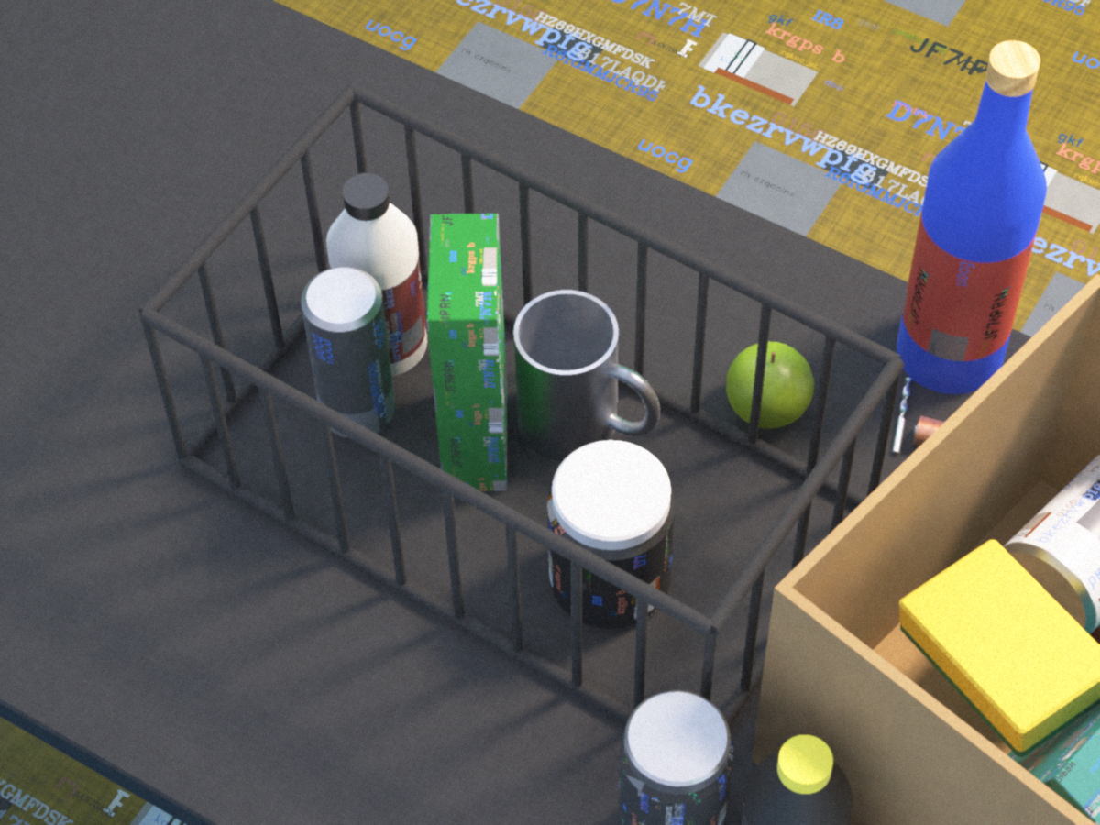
How much distance lies between the bottle at x=975, y=236 and the spot at x=989, y=524, point to point? Report lengths in m. Answer: 0.20
distance the spot at x=855, y=625 and the box at x=468, y=347
Report lengths in m. Answer: 0.30
How much distance separates the camera from the bottle at x=975, y=236? Report lengths in m. Answer: 1.48
Depth of the sponge at x=1005, y=646 from the viewer? Report lengths in m. Answer: 1.33
